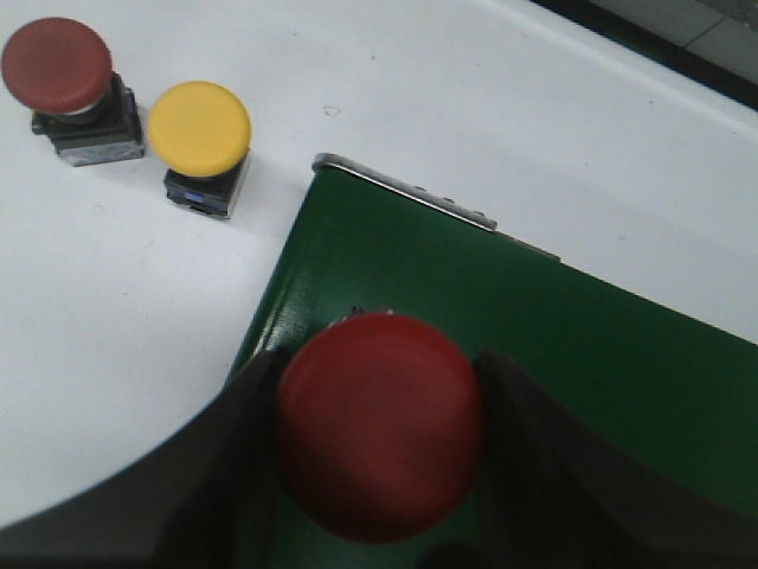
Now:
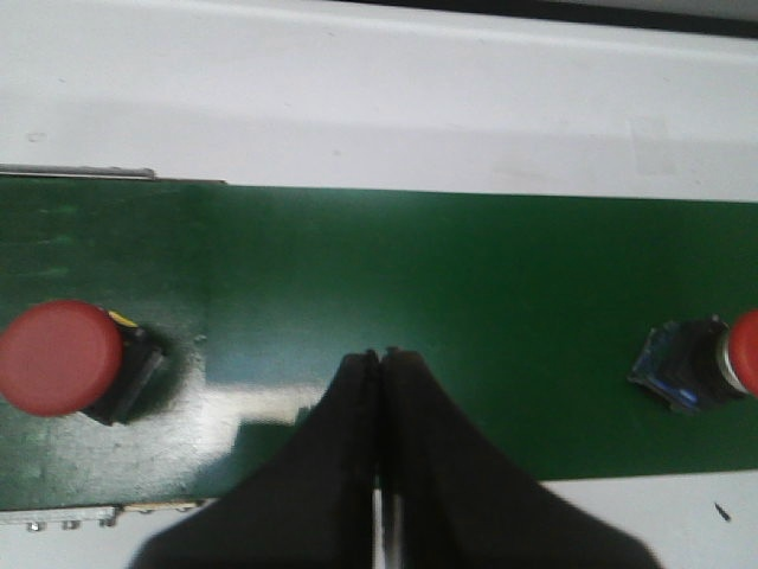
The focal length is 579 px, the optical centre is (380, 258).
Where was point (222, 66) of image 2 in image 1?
[533, 99]
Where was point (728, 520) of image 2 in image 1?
out of view
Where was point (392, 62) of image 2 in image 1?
[704, 156]
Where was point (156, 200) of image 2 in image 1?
[486, 256]
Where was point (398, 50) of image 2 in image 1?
[713, 145]
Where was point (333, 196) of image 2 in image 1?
[664, 316]
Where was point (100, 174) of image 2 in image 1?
[439, 207]
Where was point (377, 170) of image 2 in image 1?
[656, 271]
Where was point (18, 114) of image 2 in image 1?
[320, 78]
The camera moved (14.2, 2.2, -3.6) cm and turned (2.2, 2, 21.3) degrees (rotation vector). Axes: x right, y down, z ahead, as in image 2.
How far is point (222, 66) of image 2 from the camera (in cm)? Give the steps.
In image 1: (533, 99)
Lens distortion: small
Without the rotation = (533, 99) rotated by (-2.2, -2, -21.3) degrees = (448, 83)
Disparity in x = 448 − 222 = 226 px
Pixels from centre = 448 − 380 = 68 px
Depth = (focal length × move right − pixels from centre × move ahead) ÷ disparity = (579 × 14.2 − 68 × (-3.6)) ÷ 226 = (8221.8 − (-244.8)) ÷ 226 = 8466.6 ÷ 226 = 37.5 cm
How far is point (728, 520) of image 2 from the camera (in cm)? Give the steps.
In image 1: out of view, so can't triangulate
Depth ≈ 35.2 cm
